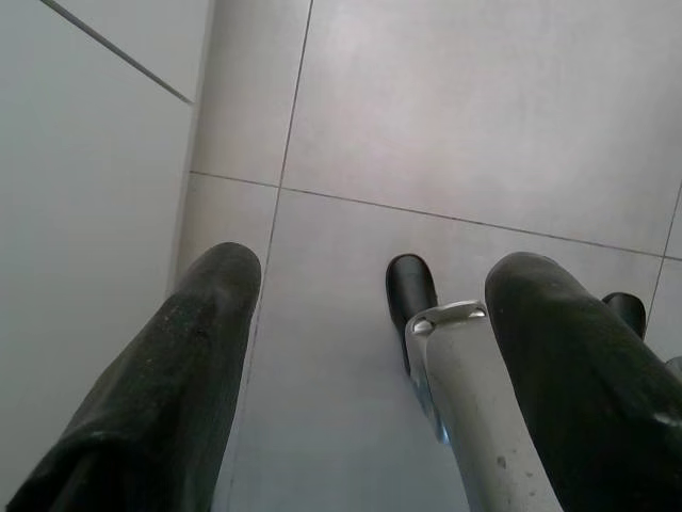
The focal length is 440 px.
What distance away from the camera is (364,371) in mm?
662

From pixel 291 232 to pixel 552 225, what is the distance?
0.388 m

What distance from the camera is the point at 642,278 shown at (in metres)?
0.641

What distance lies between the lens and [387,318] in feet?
2.155

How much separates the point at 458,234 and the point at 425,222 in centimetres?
5.2

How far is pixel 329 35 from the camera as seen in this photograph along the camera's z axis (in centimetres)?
63.9

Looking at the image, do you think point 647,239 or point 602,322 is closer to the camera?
point 602,322

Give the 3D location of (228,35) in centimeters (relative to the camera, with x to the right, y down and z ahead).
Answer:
(-17.4, -32.8, 64.6)

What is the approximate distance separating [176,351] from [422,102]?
2.099 feet

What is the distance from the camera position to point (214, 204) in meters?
0.662

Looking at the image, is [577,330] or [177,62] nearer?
[577,330]

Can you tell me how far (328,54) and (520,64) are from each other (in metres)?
0.281

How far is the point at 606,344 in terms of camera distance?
6.5 centimetres

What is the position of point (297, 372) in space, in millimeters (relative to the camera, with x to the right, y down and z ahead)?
(-72, 181, 668)

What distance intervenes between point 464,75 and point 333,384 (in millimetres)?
501

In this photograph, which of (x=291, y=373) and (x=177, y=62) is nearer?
(x=177, y=62)

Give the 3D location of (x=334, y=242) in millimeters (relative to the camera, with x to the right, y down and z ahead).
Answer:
(-16, -19, 655)

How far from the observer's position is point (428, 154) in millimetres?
643

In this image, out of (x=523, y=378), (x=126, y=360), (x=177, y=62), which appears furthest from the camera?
(x=177, y=62)

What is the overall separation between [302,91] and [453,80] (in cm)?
22.4

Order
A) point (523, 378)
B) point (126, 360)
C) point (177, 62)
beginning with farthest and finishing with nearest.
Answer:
point (177, 62) > point (523, 378) > point (126, 360)

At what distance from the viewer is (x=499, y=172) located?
0.639 metres

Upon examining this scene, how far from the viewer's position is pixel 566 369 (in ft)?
0.223
